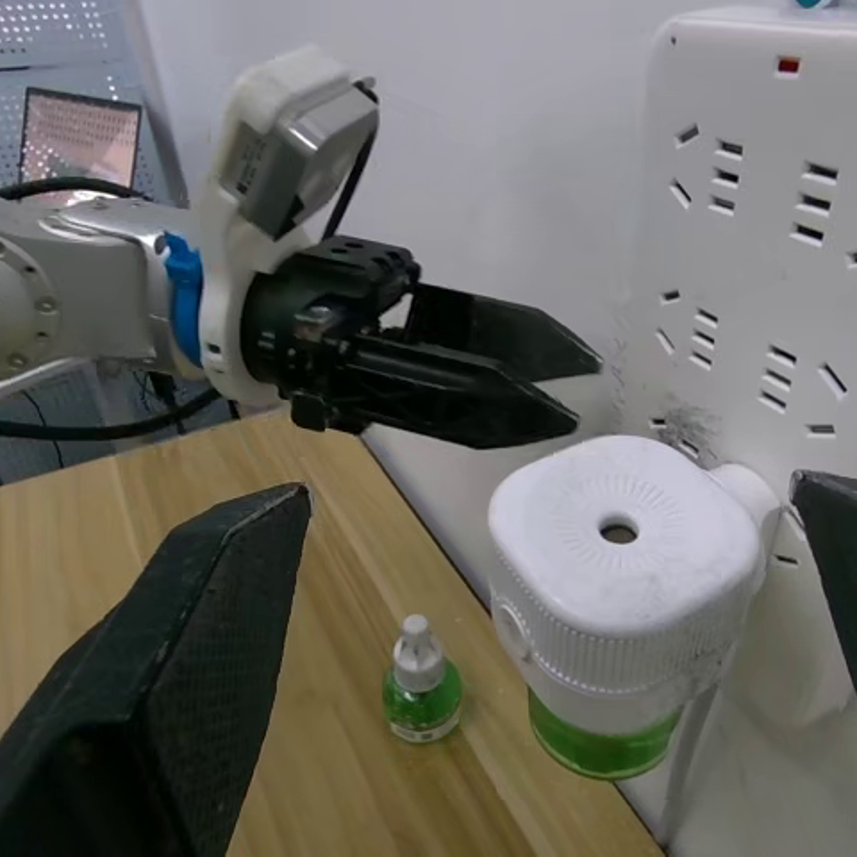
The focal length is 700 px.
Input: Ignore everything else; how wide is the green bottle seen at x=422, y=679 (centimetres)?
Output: 4.0 centimetres
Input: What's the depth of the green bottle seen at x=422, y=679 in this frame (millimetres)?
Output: 353 millimetres
